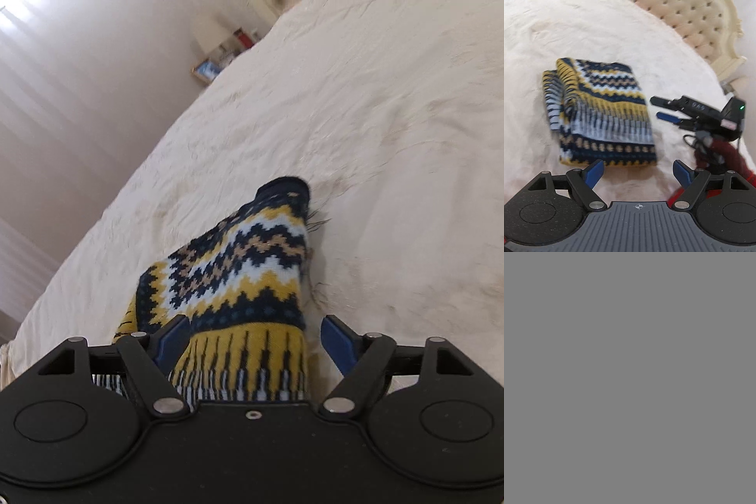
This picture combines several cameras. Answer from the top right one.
[INFO] the tufted headboard near (698, 29) z distance from camera: 39.0 in.
[INFO] viewer distance to point (673, 85): 20.8 in.
[INFO] closer one (point (734, 73), point (643, 18)): Point (643, 18).
[INFO] distance camera to point (589, 248): 1.4 in.
[INFO] farther from camera (point (675, 204) vs point (633, 35)): Point (633, 35).
[INFO] sensor-to-point (688, 55) distance: 36.6 in.
[INFO] spatial distance the tufted headboard near (698, 29) to point (673, 85): 38.7 in.
